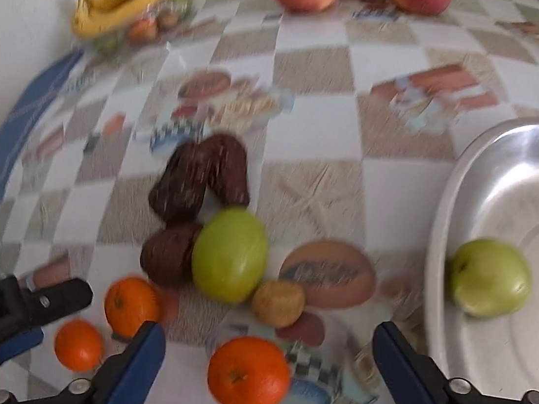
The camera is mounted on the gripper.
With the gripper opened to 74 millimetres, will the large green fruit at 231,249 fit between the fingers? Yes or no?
yes

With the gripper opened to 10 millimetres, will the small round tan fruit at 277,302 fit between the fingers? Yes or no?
no

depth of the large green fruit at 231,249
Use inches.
5.4

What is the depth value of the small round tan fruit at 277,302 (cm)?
13.5

